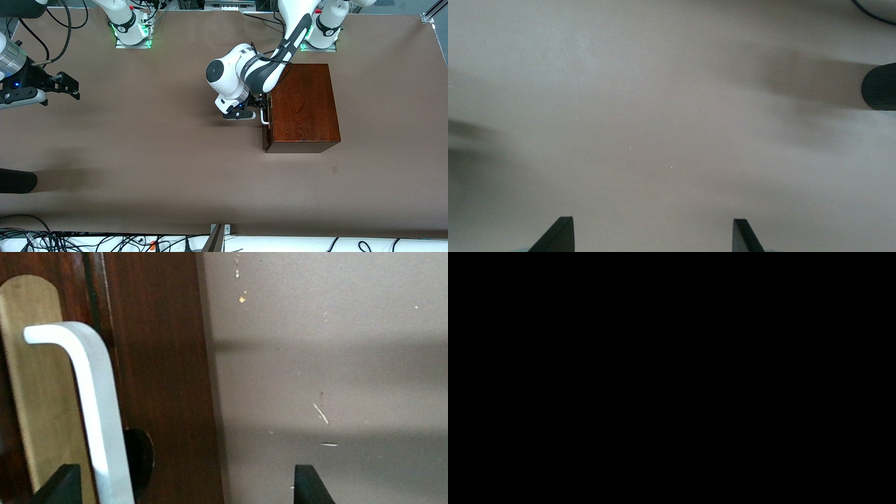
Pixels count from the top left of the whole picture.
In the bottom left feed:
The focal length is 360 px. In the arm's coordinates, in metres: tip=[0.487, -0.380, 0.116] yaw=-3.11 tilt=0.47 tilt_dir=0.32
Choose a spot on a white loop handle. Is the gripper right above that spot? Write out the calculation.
White loop handle: at (101, 425)
Going straight down, the gripper lands at: (268, 386)
Error right in the picture ~ -0.020 m
Error up in the picture ~ 0.034 m, ignoring height (the point only appears below the landing spot because of the viewpoint)
Picture right, in the arm's axes = (cos(yaw), sin(yaw)) = (cos(-3.11), sin(-3.11)) = (-1.000, -0.032)
Picture up, in the arm's axes = (-sin(yaw), cos(yaw)) = (0.032, -1.000)
Move = error right * picture right + error up * picture up = -0.020 * (-1.000, -0.032) + 0.034 * (0.032, -1.000) = (0.021, -0.033) m
New position = tip + move = (0.487, -0.380) + (0.021, -0.033) = (0.508, -0.413) m
Length of the move = sqrt(0.021**2 + (-0.033)**2) = 0.039 m
Lined up (within 0.02 m)? 0.039 >= 0.02, so no
